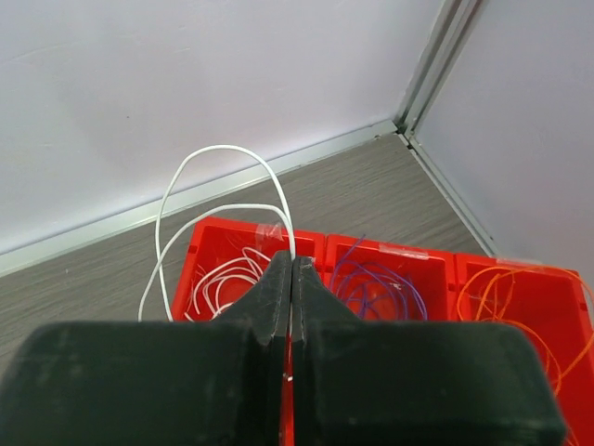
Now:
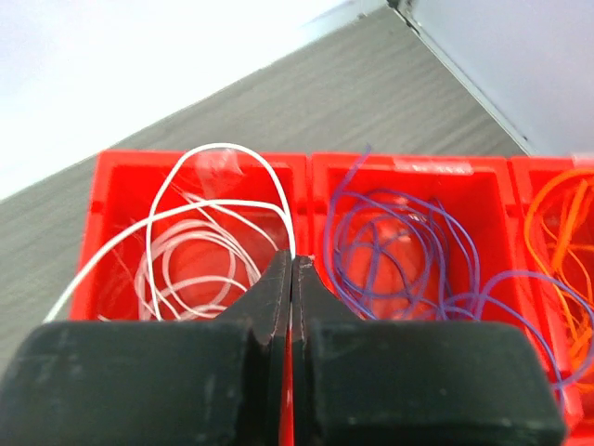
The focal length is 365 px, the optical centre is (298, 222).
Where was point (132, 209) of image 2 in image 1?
[209, 253]
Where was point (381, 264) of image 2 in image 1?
[367, 315]
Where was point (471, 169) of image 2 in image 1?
[427, 257]
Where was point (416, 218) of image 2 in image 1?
[393, 286]
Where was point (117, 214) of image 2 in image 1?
[202, 254]
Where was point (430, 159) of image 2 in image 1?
[403, 247]
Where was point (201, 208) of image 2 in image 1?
[249, 258]
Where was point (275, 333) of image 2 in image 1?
on the gripper
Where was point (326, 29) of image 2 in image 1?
[350, 144]
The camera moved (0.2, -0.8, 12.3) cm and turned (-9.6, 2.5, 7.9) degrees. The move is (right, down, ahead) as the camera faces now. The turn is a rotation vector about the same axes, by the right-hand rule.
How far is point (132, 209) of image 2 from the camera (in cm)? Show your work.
Same point in image 1: (209, 253)
Lens distortion: small
With the camera's turn undone = (209, 253) rotated by (9.6, -2.5, -7.9) degrees = (193, 205)
Shift in x = 193 − 132 = 61 px
Pixels from centre = 193 − 298 = -105 px
Depth = (focal length × move right − pixels from centre × move ahead) / shift = (365 × 0.2 − (-105) × 12.3) / 61 = (73 − (-1291.5)) / 61 = 1364.5 / 61 = 22.4 cm
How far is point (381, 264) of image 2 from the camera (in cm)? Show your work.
Same point in image 1: (367, 315)
Lens distortion: small
With the camera's turn undone = (367, 315) rotated by (9.6, -2.5, -7.9) degrees = (357, 243)
Shift in x = 357 − 381 = -24 px
Pixels from centre = 357 − 298 = 59 px
Depth = (focal length × move right − pixels from centre × move ahead) / shift = (365 × 0.2 − 59 × 12.3) / (-24) = (73 − 725.7) / (-24) = -652.7 / (-24) = 27.2 cm
